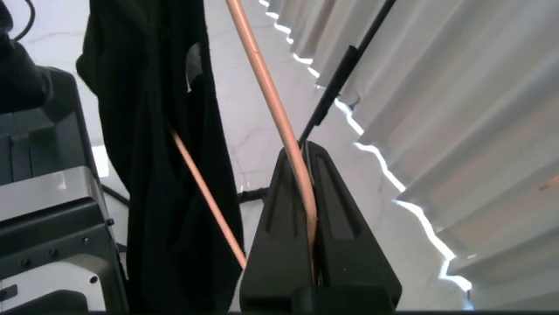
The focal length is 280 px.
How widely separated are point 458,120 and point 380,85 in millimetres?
483

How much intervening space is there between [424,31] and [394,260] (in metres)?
1.040

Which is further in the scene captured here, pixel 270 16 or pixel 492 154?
pixel 270 16

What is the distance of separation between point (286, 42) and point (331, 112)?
0.742 meters

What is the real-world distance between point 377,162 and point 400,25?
0.722 metres

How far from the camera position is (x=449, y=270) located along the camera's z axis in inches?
50.83

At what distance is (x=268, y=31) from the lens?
2170 mm

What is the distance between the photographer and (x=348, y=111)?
182.2 cm

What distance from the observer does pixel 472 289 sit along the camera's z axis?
48.53 inches

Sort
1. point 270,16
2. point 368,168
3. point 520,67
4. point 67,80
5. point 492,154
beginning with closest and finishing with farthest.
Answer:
point 67,80
point 520,67
point 492,154
point 368,168
point 270,16

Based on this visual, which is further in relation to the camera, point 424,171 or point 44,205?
point 424,171

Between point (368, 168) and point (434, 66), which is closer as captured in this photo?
point (434, 66)

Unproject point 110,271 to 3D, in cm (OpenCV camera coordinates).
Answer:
(-20.9, 14.1, 34.6)

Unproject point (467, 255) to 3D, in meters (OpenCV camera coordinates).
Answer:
(0.848, 0.435, 1.250)

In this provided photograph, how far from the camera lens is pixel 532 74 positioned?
0.943m

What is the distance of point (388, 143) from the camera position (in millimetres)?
1591

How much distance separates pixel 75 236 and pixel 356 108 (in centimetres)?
165.8

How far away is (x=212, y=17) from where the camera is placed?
2027mm

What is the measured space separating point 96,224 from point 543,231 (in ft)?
4.457

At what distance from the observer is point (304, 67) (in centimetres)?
199.5

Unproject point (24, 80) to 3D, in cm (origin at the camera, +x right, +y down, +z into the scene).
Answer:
(-35.7, -10.9, 38.9)

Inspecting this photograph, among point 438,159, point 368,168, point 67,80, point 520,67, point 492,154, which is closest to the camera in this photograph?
point 67,80

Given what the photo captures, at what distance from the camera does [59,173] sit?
37.0 centimetres
